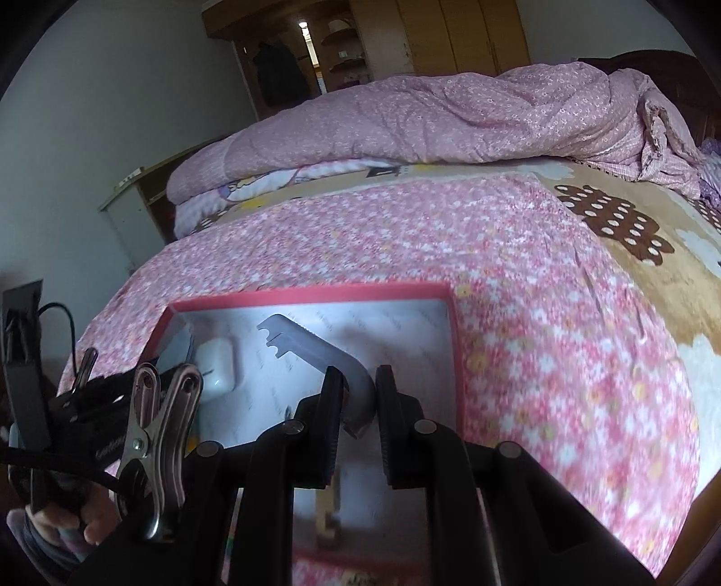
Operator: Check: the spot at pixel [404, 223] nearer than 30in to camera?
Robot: Yes.
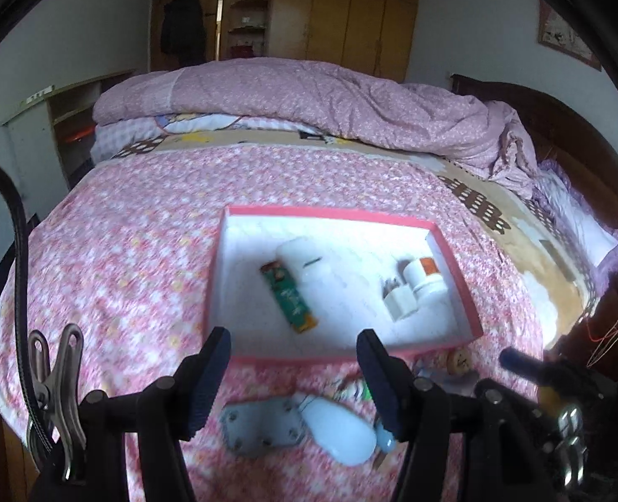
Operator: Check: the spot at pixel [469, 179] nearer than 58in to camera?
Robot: Yes.
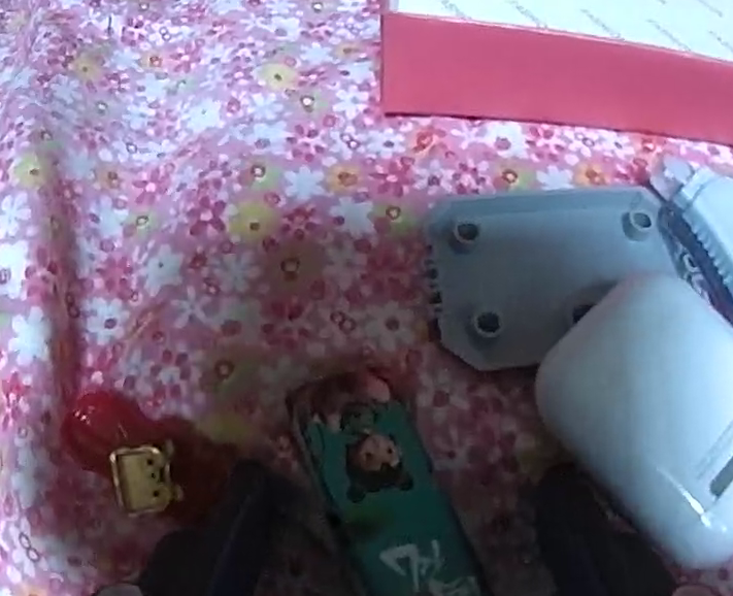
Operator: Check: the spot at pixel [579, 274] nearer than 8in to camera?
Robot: Yes.
